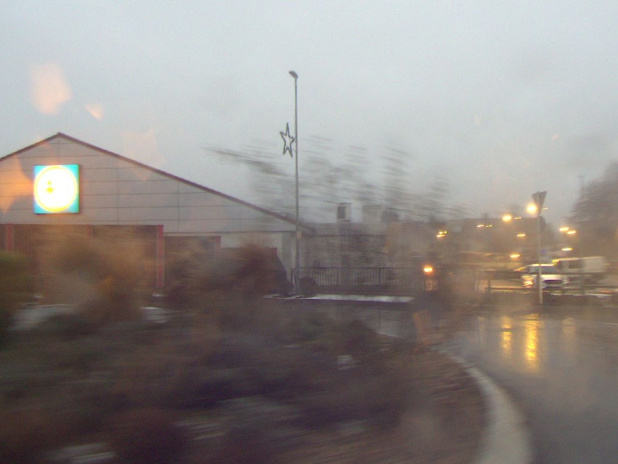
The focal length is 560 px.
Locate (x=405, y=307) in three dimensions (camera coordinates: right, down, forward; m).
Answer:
(0.68, 0.51, 3.91)

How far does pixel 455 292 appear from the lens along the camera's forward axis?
16.7 ft

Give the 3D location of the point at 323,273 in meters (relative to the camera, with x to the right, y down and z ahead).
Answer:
(0.13, 0.34, 4.82)

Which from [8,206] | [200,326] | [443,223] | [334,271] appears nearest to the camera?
[443,223]

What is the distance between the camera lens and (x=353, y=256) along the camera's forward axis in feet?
17.3

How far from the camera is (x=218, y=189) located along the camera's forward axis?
95.3 ft

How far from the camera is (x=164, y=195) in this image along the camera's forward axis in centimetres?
2941

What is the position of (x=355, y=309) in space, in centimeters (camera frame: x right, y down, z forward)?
(43, 68, 513)

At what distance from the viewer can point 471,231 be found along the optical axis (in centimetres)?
416

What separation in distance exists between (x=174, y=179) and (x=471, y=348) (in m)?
23.1

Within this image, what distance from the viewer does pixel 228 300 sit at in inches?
291

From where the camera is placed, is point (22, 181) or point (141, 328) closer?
point (141, 328)

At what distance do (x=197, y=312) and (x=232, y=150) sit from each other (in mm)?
2548

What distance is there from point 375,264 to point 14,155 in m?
30.7

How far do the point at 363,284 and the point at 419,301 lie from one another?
892 mm

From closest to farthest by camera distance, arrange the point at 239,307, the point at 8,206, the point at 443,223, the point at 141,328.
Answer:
the point at 443,223 < the point at 141,328 < the point at 239,307 < the point at 8,206

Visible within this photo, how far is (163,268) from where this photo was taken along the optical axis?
24845mm

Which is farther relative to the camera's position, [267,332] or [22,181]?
[22,181]

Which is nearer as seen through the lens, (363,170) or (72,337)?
(363,170)

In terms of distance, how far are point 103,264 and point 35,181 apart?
85.9ft

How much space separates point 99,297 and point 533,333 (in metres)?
16.2

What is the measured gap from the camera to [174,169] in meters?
29.5

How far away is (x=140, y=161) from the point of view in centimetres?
2966
